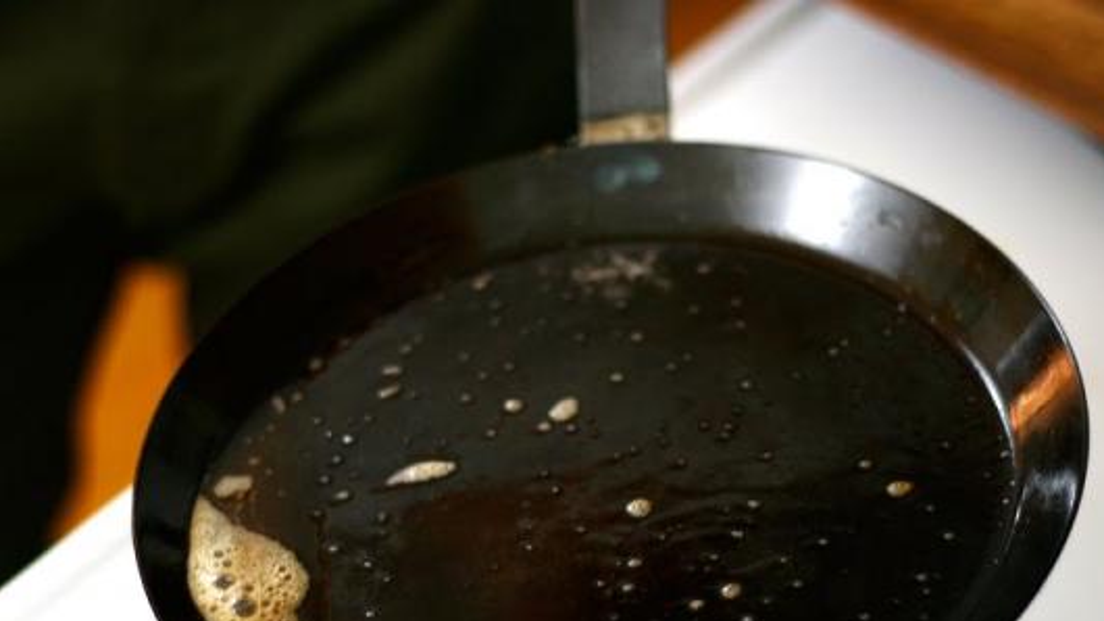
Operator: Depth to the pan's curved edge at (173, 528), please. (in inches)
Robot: 23.2 in
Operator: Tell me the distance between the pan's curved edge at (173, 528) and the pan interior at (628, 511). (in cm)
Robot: 11.9 cm
